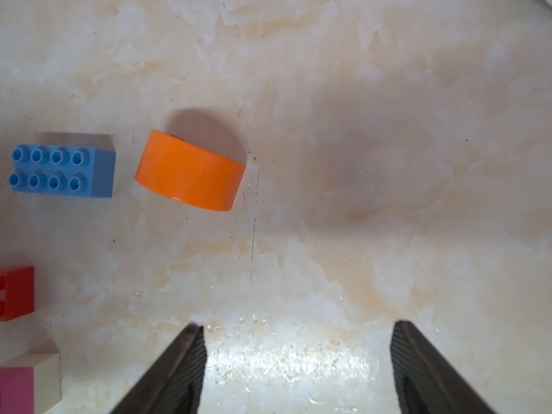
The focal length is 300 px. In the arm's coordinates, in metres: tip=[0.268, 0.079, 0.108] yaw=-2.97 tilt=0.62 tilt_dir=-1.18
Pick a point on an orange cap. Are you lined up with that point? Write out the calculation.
Orange cap: at (183, 172)
Going straight down, the gripper lands at: (320, 284)
Offset right in the image ≈ -0.077 m
Offset up in the image ≈ 0.064 m
Image right, in the arm's axes = (cos(yaw), sin(yaw)) = (cos(-2.97), sin(-2.97)) = (-0.985, -0.171)
Image up, in the arm's axes = (-sin(yaw), cos(yaw)) = (0.171, -0.985)
Move = offset right * image right + offset up * image up = -0.077 * (-0.985, -0.171) + 0.064 * (0.171, -0.985) = (0.087, -0.050) m
Goal = tip + move = (0.268, 0.079) + (0.087, -0.050) = (0.355, 0.029) m
Distance to move = sqrt(0.087^2 + (-0.050)^2) = 0.100 m
Lined up (within 0.02 m)? 0.100 >= 0.02, so no
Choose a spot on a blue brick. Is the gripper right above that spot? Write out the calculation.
Blue brick: at (53, 170)
Going straight down, the gripper lands at: (320, 284)
Offset right in the image ≈ -0.185 m
Offset up in the image ≈ 0.071 m
Image right, in the arm's axes = (cos(yaw), sin(yaw)) = (cos(-2.97), sin(-2.97)) = (-0.985, -0.171)
Image up, in the arm's axes = (-sin(yaw), cos(yaw)) = (0.171, -0.985)
Move = offset right * image right + offset up * image up = -0.185 * (-0.985, -0.171) + 0.071 * (0.171, -0.985) = (0.194, -0.038) m
Goal = tip + move = (0.268, 0.079) + (0.194, -0.038) = (0.462, 0.041) m
Distance to move = sqrt(0.194^2 + (-0.038)^2) = 0.198 m
Lined up (within 0.02 m)? 0.198 >= 0.02, so no
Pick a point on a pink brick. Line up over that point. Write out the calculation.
Pink brick: at (8, 383)
Going straight down, the gripper lands at: (320, 284)
Offset right in the image ≈ -0.191 m
Offset up in the image ≈ -0.056 m
Image right, in the arm's axes = (cos(yaw), sin(yaw)) = (cos(-2.97), sin(-2.97)) = (-0.985, -0.171)
Image up, in the arm's axes = (-sin(yaw), cos(yaw)) = (0.171, -0.985)
Move = offset right * image right + offset up * image up = -0.191 * (-0.985, -0.171) + (-0.056) * (0.171, -0.985) = (0.179, 0.088) m
Goal = tip + move = (0.268, 0.079) + (0.179, 0.088) = (0.447, 0.167) m
Distance to move = sqrt(0.179^2 + 0.088^2) = 0.199 m
Already lined up (within 0.02 m)? 0.199 >= 0.02, so no
